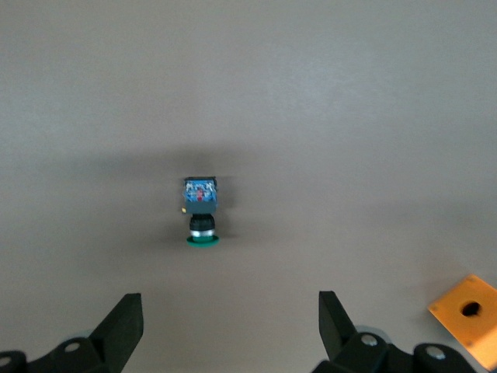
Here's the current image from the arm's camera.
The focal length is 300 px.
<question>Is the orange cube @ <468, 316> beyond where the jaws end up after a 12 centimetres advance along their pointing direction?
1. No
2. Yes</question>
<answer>2</answer>
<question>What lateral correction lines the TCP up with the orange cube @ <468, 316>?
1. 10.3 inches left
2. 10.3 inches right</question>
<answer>2</answer>
